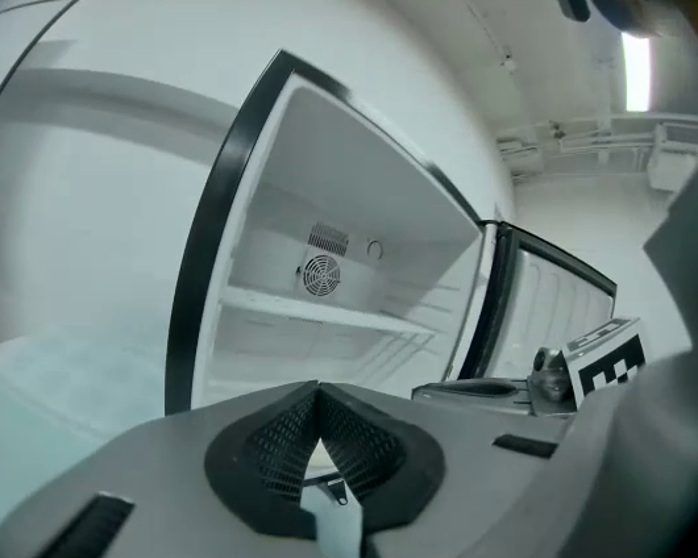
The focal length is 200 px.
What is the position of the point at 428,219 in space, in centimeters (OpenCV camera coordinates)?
(13.4, -10.0, 32.0)

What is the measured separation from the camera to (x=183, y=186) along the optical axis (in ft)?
0.89

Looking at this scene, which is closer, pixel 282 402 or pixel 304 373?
pixel 282 402

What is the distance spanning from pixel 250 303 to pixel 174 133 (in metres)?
0.39

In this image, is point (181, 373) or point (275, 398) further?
point (181, 373)

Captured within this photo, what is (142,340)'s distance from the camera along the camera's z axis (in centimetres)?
25.2

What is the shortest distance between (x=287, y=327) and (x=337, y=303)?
0.12m

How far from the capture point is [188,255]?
123 millimetres

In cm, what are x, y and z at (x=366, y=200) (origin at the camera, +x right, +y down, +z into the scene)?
(3.0, -12.4, 30.6)

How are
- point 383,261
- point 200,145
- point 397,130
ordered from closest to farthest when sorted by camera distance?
point 397,130 < point 200,145 < point 383,261

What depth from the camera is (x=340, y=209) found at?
13.93 inches

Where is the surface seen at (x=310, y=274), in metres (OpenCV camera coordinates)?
(-0.076, -0.009, 0.387)

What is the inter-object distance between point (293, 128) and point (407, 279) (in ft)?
1.20

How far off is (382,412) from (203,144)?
474 mm

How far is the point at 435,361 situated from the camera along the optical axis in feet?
1.14

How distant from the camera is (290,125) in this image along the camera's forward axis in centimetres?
16.7

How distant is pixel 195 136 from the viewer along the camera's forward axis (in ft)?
0.87

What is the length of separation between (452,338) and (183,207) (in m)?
0.54

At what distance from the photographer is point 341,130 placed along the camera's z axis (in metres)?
0.17

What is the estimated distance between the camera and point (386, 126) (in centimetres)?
17.6

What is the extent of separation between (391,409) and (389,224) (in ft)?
1.14

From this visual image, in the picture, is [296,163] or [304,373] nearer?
[296,163]

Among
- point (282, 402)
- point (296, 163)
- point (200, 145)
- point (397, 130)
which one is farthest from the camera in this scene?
point (200, 145)
